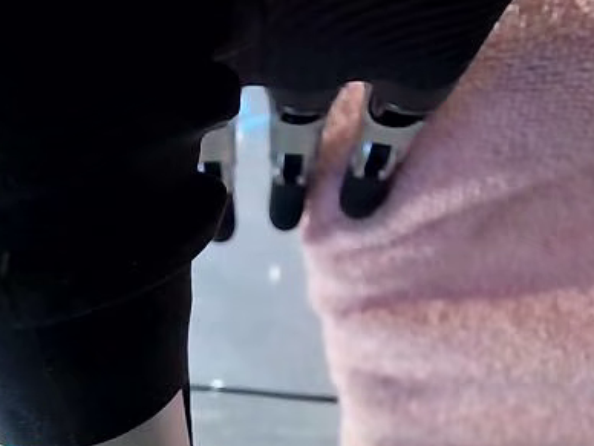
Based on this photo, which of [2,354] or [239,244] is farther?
[239,244]

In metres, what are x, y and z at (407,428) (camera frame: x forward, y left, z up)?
(0.218, -0.053, -0.098)

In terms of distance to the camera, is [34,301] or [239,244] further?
[239,244]

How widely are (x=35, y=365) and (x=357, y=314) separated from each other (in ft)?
0.524

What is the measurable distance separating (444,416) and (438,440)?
0.050ft

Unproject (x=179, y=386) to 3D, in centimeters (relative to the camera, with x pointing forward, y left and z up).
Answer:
(6.8, 1.8, -2.5)

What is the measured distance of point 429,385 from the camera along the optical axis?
0.205 meters

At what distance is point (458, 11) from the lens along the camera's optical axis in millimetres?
79

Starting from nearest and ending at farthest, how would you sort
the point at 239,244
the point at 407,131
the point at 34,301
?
the point at 34,301
the point at 407,131
the point at 239,244

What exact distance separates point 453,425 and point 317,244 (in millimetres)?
107

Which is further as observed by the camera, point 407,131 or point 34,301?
point 407,131

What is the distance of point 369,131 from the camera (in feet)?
0.423

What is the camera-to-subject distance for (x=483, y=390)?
7.84 inches

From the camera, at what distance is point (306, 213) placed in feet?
0.593

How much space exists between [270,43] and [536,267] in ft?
0.445

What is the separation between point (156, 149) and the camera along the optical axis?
0.053 metres

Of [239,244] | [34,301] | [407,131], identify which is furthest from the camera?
[239,244]

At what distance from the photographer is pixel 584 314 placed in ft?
0.580

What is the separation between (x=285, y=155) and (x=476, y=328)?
106 millimetres

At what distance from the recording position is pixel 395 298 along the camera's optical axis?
7.44 inches

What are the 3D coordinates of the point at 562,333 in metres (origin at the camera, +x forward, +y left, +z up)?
(0.180, -0.099, -0.042)

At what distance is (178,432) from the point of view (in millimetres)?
69
